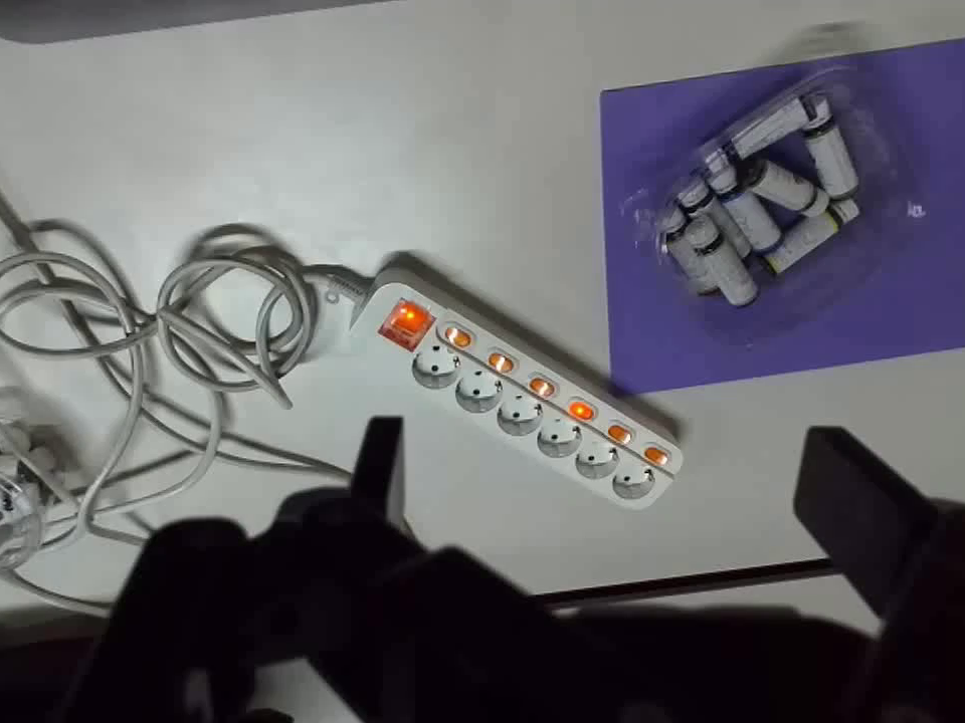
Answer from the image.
Looking at the white power strip @ <497, 383>, how wide is it?
(a) 3.3 inches
(b) 2.0 inches
a
